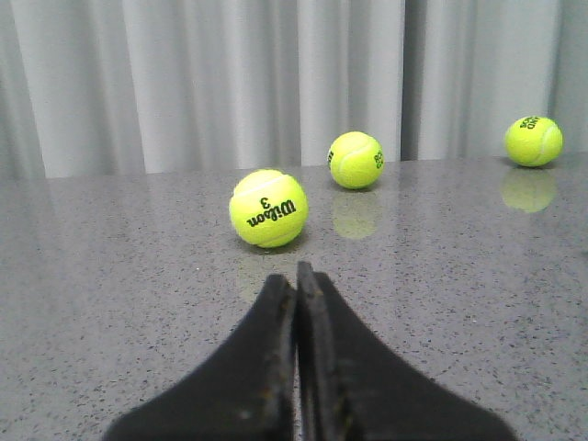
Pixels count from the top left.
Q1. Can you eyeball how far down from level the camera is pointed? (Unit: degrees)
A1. 21°

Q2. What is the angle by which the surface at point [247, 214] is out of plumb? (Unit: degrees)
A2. 17°

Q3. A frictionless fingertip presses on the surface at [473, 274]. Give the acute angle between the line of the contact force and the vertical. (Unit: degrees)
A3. 0°

